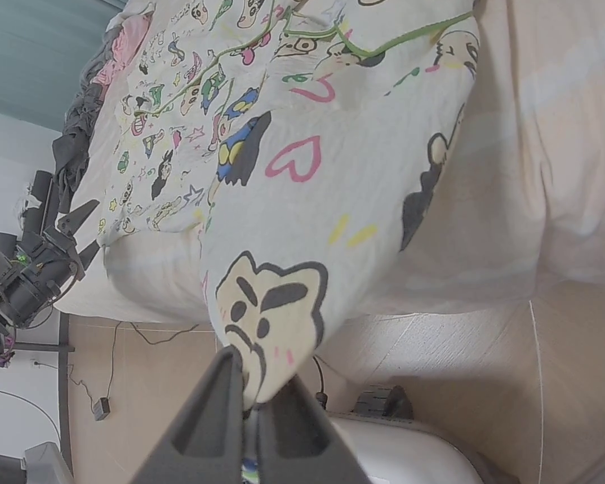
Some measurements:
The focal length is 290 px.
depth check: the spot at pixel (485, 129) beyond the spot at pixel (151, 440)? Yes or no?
No.
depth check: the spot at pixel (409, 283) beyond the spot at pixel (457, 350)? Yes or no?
No.
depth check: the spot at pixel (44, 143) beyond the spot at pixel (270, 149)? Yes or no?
Yes.
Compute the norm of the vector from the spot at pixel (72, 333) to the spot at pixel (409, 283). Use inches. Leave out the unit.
111.4
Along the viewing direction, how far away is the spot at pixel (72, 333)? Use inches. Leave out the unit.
79.1
